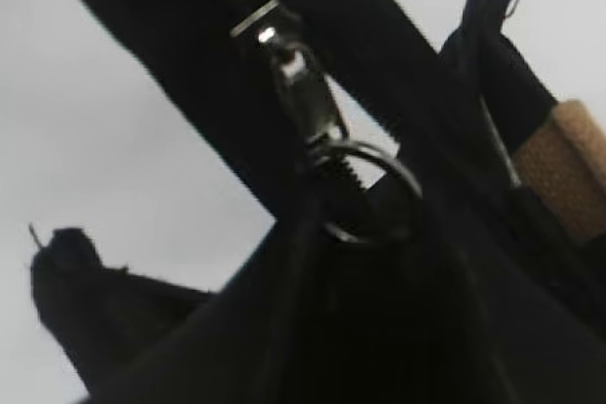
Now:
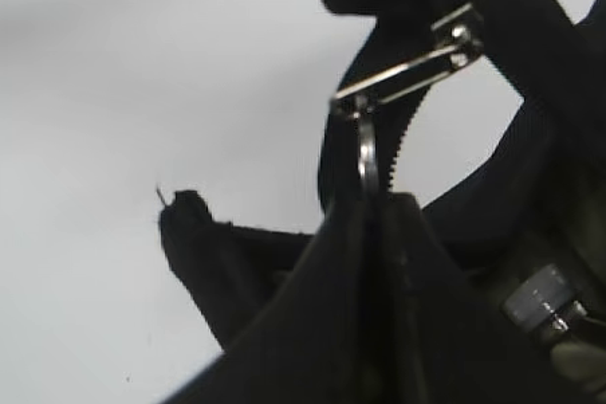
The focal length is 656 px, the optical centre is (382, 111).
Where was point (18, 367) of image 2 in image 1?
out of view
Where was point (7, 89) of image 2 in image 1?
out of view
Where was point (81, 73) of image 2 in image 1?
out of view
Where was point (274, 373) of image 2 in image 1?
on the gripper
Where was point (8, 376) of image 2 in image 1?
out of view
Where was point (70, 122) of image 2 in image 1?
out of view
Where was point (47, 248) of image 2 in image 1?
out of view
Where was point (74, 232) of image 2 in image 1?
out of view
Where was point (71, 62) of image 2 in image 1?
out of view
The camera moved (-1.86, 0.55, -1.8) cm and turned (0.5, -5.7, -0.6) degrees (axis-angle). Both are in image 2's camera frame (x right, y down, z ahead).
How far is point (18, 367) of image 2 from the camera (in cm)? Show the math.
Match in image 1: out of view, so can't triangulate
Depth ≈ 31.7 cm
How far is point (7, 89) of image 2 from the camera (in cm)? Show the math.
Match in image 1: out of view, so can't triangulate
Depth ≈ 38.4 cm
